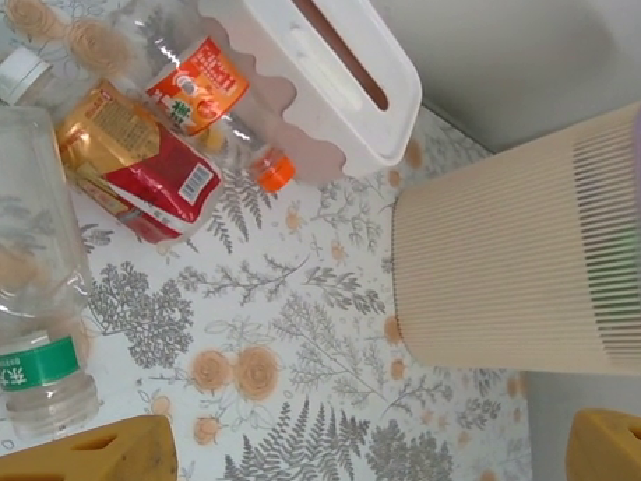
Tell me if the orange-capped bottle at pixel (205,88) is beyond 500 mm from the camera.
No
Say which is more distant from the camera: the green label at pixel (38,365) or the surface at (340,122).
The surface at (340,122)
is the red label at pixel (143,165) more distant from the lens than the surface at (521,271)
No
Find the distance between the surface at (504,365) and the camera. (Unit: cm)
50.7 cm
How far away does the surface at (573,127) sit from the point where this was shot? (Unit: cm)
46.4 cm
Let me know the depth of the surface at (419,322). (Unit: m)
0.535 m
